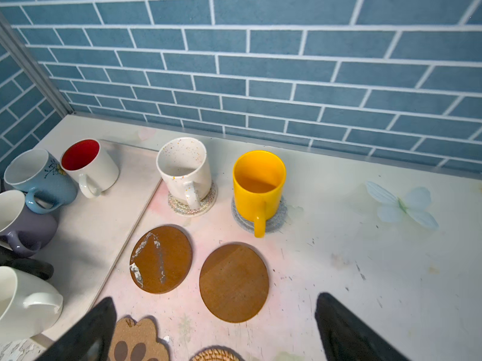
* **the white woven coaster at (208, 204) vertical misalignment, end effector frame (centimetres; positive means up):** -12.3
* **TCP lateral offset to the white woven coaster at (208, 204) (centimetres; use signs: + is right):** -0.5
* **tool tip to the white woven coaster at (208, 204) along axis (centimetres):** 28.9
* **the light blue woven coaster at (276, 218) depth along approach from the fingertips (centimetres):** 24.9
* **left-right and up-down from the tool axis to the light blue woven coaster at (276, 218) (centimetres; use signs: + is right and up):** (11.9, -12.8)
